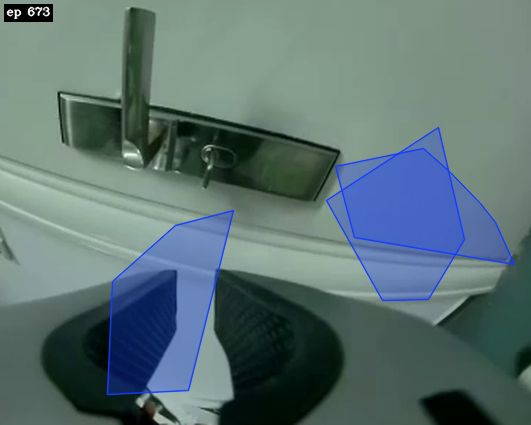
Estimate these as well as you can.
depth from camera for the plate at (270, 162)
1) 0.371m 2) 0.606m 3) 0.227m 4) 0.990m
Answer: 3
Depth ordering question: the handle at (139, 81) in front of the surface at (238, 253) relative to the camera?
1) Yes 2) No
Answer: 1
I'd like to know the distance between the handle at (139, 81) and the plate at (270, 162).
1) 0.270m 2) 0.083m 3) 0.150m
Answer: 3
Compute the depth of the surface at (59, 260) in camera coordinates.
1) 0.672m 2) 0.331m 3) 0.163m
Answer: 2
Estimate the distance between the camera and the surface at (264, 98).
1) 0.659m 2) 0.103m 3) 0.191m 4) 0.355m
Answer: 3
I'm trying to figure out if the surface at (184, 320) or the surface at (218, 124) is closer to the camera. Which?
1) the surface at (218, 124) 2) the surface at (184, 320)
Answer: 1
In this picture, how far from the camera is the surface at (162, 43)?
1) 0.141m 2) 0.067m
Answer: 1
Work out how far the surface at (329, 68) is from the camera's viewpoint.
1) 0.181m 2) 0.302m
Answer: 1
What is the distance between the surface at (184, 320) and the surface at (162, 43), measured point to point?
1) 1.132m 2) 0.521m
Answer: 2
